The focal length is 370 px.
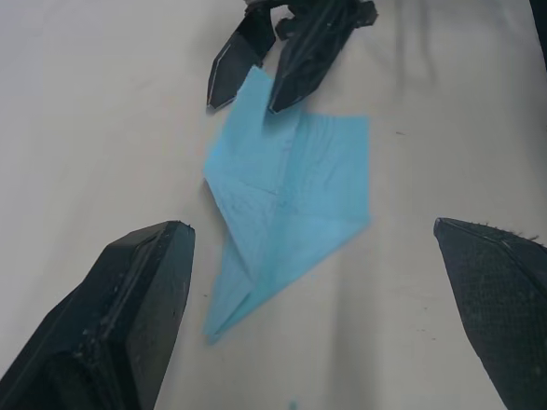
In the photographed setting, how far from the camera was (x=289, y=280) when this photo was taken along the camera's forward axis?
17.8cm

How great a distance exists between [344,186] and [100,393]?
0.168 m

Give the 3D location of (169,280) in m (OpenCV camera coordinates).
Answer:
(-0.022, 0.016, 0.079)

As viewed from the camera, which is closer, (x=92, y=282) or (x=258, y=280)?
(x=92, y=282)

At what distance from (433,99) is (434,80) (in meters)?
0.019

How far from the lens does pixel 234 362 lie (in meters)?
0.159

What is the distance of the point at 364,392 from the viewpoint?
0.152 meters

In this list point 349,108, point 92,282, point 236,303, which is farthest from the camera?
point 349,108

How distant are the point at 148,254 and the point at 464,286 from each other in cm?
7.2

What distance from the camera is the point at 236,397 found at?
15.0 cm

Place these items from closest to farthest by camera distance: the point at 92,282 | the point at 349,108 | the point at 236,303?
the point at 92,282 → the point at 236,303 → the point at 349,108

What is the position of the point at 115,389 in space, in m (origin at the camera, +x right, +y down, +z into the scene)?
(-0.025, 0.030, 0.059)

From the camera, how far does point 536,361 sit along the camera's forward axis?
6.2cm

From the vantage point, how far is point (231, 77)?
0.794 ft

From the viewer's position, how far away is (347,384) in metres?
0.154

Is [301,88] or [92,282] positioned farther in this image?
[301,88]

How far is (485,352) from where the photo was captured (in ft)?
0.253

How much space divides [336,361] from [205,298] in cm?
6.6

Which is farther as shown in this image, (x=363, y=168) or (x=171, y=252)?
(x=363, y=168)

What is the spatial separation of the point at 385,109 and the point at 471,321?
0.602 ft

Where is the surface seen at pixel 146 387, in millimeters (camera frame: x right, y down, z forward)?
(-23, 33, 66)

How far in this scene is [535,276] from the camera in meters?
0.064

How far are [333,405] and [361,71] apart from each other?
21.2 cm
